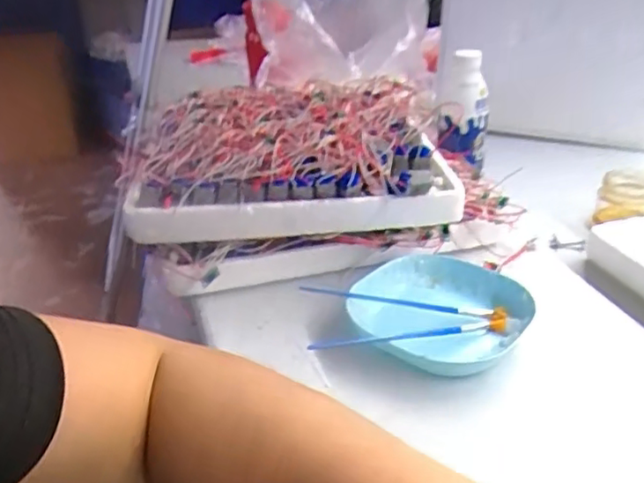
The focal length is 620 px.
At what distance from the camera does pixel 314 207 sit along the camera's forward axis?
52.1cm

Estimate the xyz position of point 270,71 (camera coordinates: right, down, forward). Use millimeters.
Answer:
(-73, -243, 895)

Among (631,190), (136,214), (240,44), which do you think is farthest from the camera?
(240,44)

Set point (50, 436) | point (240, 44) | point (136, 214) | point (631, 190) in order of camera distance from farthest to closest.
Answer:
1. point (240, 44)
2. point (631, 190)
3. point (136, 214)
4. point (50, 436)

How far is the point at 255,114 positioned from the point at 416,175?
211 mm

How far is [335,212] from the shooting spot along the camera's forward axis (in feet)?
1.722

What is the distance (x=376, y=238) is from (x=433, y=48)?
795 millimetres

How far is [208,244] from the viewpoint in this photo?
52.5 centimetres

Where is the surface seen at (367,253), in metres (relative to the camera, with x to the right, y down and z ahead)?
(0.041, 0.011, 0.551)

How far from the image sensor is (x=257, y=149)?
568mm

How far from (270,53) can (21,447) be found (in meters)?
0.739

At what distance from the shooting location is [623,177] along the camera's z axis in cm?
63.7

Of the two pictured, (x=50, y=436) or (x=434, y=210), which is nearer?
(x=50, y=436)

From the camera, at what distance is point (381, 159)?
0.567 meters

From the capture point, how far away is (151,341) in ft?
1.062

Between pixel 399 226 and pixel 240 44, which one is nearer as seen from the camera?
pixel 399 226

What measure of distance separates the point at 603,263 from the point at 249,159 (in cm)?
33.3

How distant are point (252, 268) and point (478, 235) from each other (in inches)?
8.64

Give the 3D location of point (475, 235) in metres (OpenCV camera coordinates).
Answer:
(0.148, -0.006, 0.590)

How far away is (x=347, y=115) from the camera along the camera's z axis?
63.2cm

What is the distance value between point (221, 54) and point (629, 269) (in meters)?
1.298

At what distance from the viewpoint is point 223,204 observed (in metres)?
0.521
